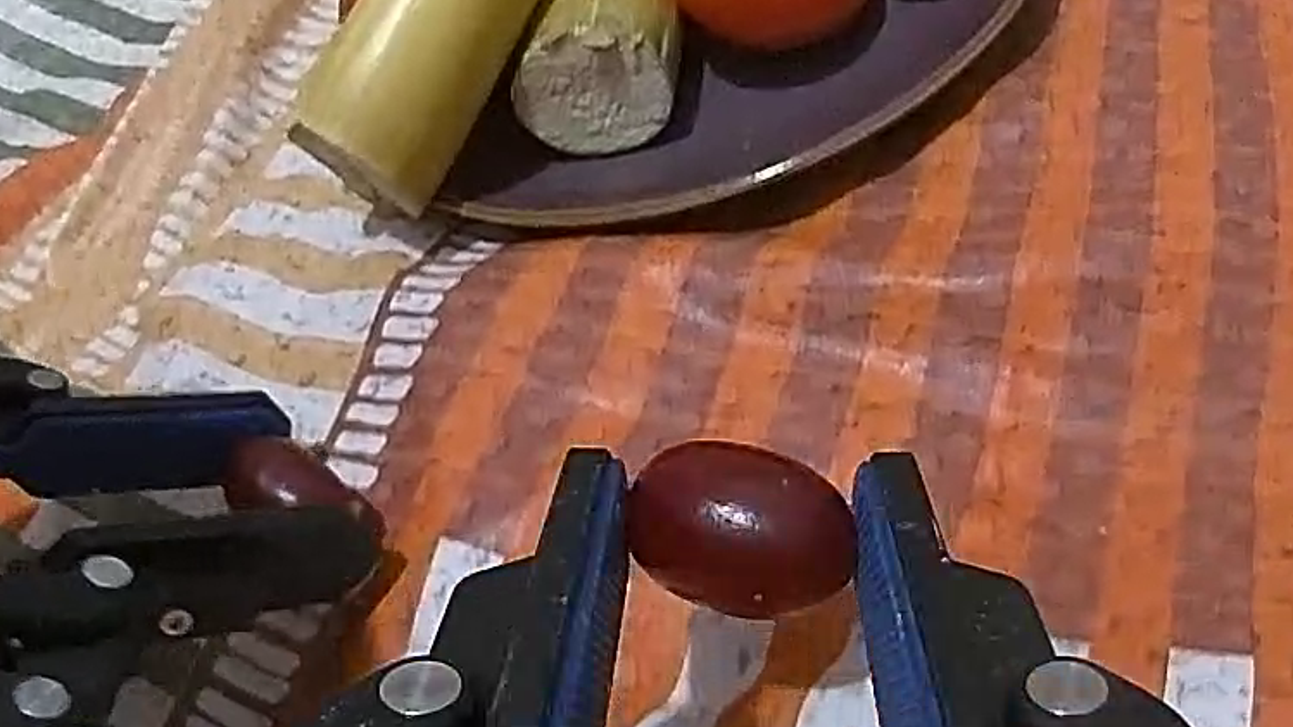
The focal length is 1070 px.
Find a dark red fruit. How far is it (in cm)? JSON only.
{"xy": [741, 527], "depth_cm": 11.6}
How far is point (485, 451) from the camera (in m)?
0.186
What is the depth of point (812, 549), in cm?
11.6
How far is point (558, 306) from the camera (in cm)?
20.4
